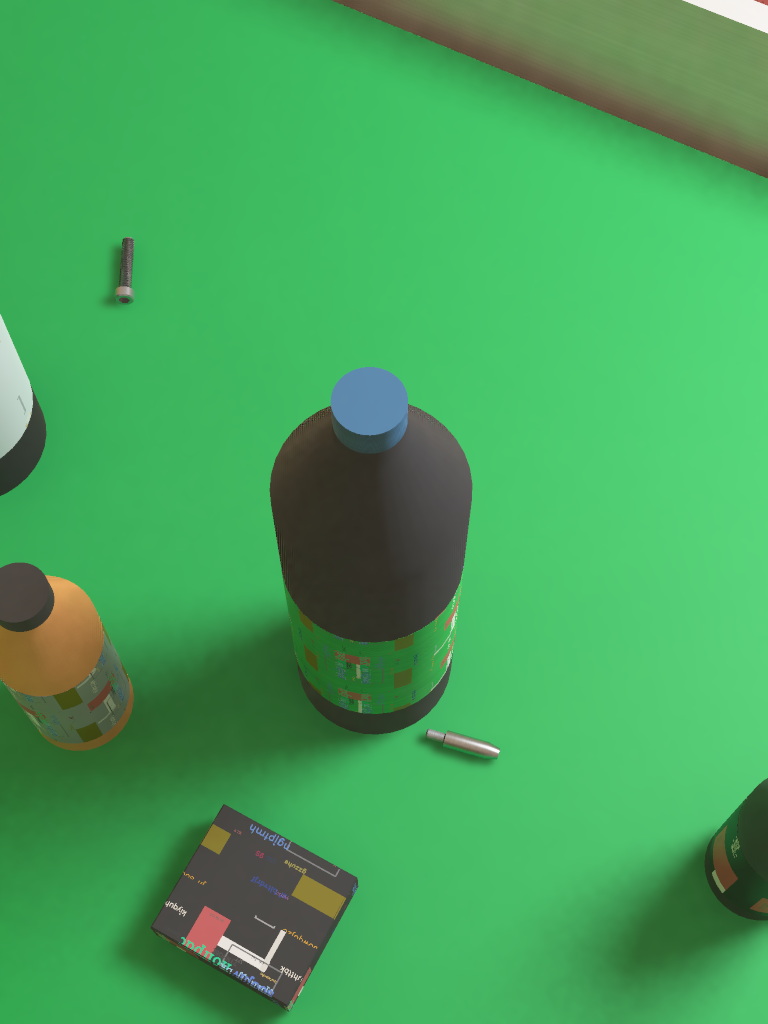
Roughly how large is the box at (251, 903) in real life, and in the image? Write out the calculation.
Real size ≈ 8.3 cm
Edges: (186, 866), (325, 945)
Apparent size = √((325 - 186)² + (945 - 866)²) = 160 px
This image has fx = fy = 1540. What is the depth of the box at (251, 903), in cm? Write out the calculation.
Distance from the camera = focal length × real size / apparent size = 1540 × 8.3 / 160 = 79.9 cm
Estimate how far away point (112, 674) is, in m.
0.805
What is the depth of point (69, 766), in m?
0.853
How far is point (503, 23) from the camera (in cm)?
103.5
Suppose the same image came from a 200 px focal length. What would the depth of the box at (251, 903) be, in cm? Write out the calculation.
Distance from the camera = focal length × real size / apparent size = 200 × 8.3 / 160 = 10.4 cm
